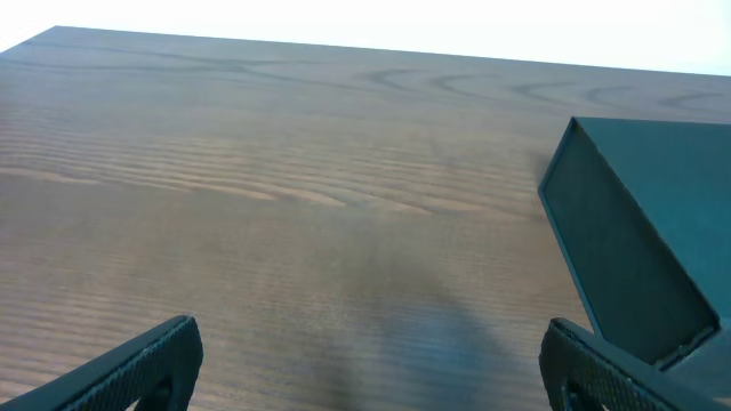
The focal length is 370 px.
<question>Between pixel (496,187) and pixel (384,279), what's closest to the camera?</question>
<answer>pixel (384,279)</answer>
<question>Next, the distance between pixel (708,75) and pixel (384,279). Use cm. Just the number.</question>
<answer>63.5</answer>
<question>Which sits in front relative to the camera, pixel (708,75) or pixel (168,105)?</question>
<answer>pixel (168,105)</answer>
